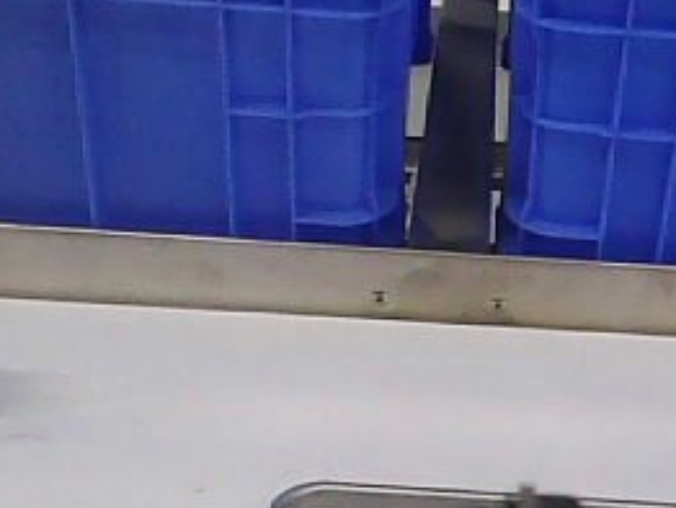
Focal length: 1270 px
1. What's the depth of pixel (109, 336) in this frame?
~0.592 m.
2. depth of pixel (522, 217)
~0.596 m.
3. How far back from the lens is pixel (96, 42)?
~0.570 m.
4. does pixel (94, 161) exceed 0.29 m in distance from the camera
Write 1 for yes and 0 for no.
1
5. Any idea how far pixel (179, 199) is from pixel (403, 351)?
~0.128 m.
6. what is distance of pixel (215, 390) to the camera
~0.546 m.
